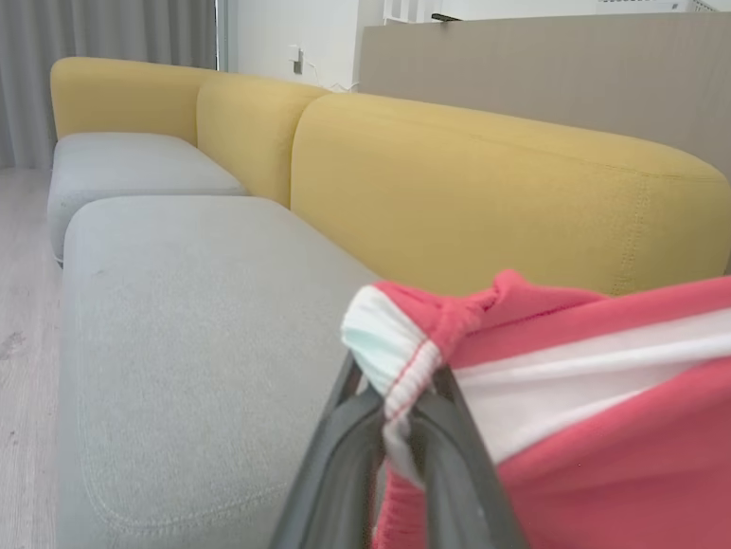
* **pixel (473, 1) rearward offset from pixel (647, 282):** 91.2 centimetres
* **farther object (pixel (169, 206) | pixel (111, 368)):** pixel (169, 206)
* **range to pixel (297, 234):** 110.8 centimetres
